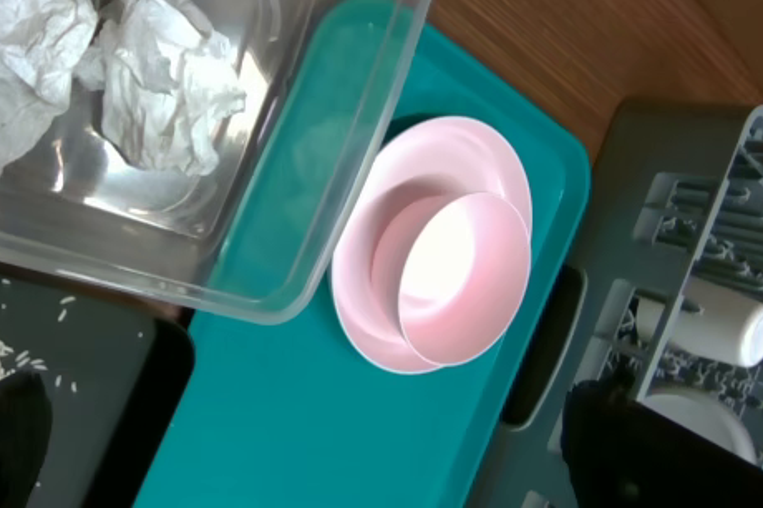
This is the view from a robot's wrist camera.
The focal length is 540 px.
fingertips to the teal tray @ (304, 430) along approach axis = 8 inches.
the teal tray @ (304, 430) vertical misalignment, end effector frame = Down 9 inches.
